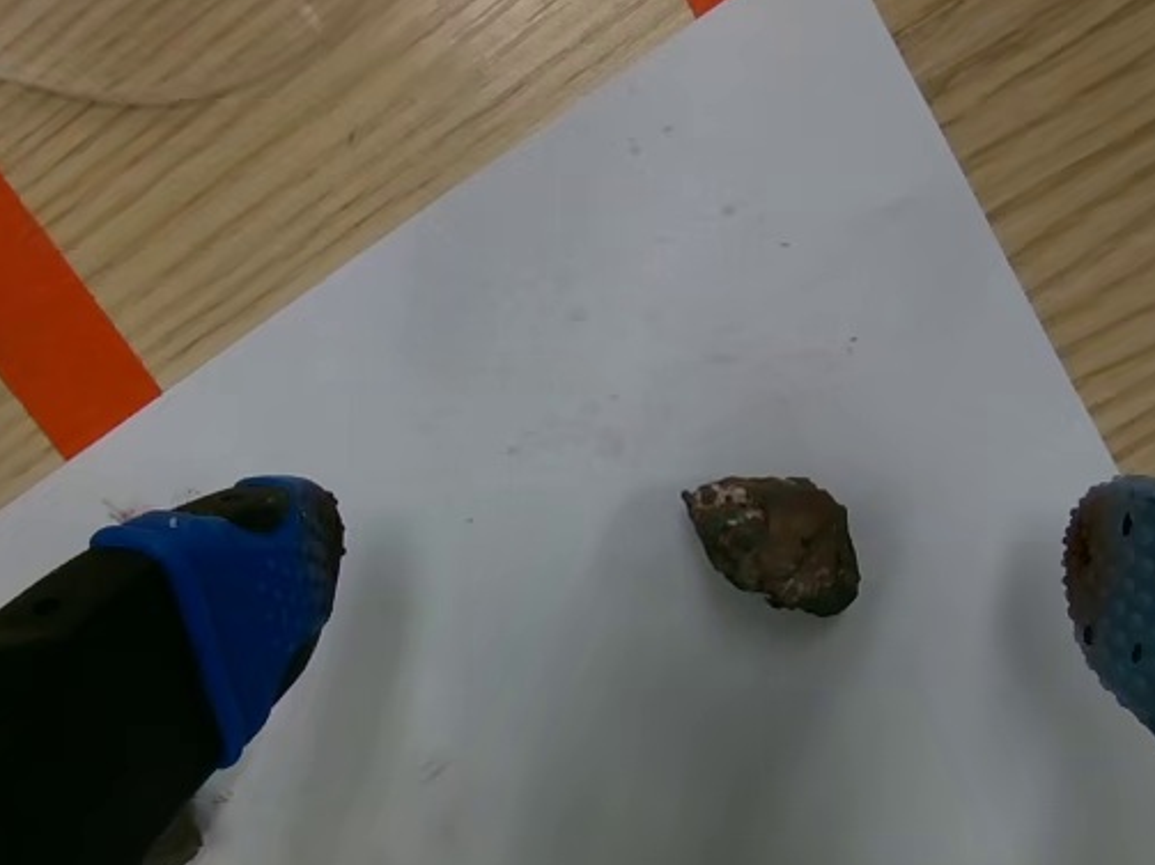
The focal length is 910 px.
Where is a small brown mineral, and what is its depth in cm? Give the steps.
Position in the image: (777, 540)
Opposite edges: (703, 547), (853, 547)
Size in pixels = 853 - 703 = 150 px
Actual size: about 2.1 cm
Depth = focal length * actual size / size in pixels = 910 * 2.1 / 150 = 12.7 cm
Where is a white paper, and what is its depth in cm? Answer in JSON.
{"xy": [644, 230], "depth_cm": 13.0}
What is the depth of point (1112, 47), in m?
0.124
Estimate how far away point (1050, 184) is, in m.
0.128
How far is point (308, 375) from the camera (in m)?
0.135
